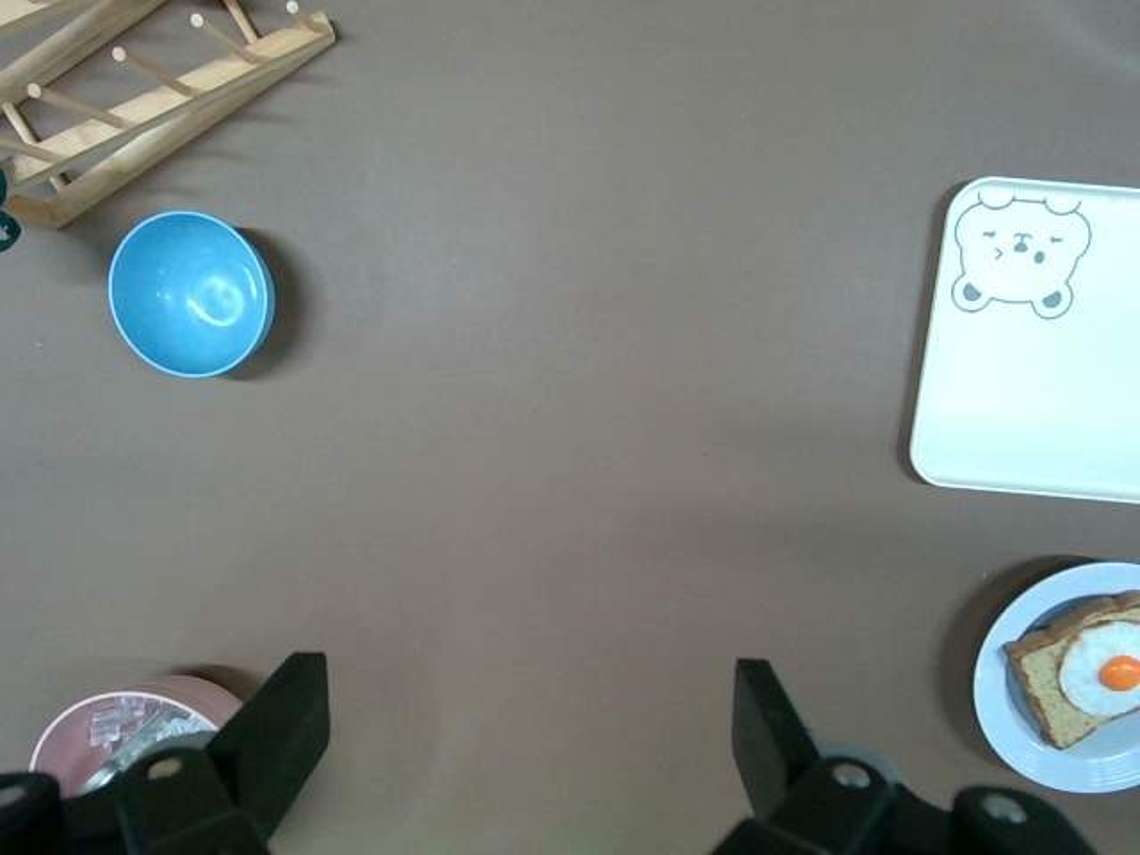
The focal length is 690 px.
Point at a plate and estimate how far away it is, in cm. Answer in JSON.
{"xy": [1026, 408], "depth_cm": 60.8}
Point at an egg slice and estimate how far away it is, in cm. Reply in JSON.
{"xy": [1101, 658], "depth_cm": 59.1}
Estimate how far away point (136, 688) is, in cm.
59.1
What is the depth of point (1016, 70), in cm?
57.2
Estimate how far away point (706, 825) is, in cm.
67.7
